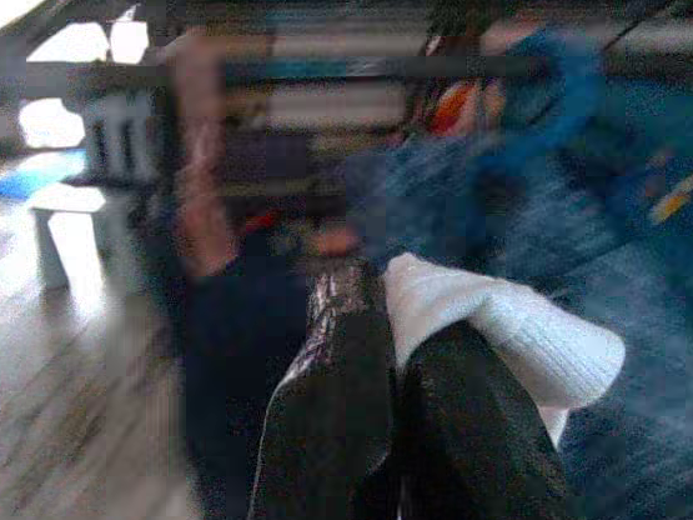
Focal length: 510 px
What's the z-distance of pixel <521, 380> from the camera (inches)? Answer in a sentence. The z-distance from the camera to pixel <521, 380> is 2.8 inches.
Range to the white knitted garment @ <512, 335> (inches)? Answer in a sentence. The z-distance from the camera to the white knitted garment @ <512, 335> is 2.8 inches.
